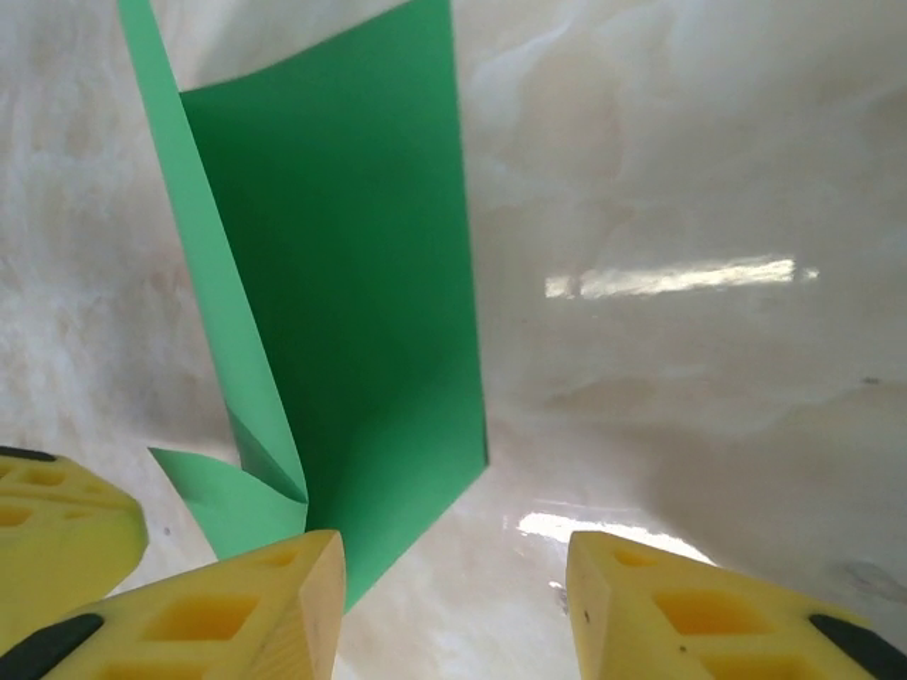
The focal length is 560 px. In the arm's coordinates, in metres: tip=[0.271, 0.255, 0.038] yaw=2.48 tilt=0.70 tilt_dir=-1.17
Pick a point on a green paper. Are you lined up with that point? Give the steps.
Green paper: at (313, 169)
Spot straight below the gripper: (541, 497)
Error right in the image ≈ -0.062 m
Error up in the image ≈ 0.073 m
Image right, in the arm's axes = (cos(yaw), sin(yaw)) = (cos(2.48), sin(2.48)) = (-0.789, 0.614)
Image up, in the arm's axes = (-sin(yaw), cos(yaw)) = (-0.614, -0.789)
Move = error right * image right + error up * image up = -0.062 * (-0.789, 0.614) + 0.073 * (-0.614, -0.789) = (0.004, -0.096) m
New position = tip + move = (0.271, 0.255) + (0.004, -0.096) = (0.275, 0.159) m
Distance to move = sqrt(0.004^2 + (-0.096)^2) = 0.096 m
Lined up (within 0.02 m)? 0.096 >= 0.02, so no
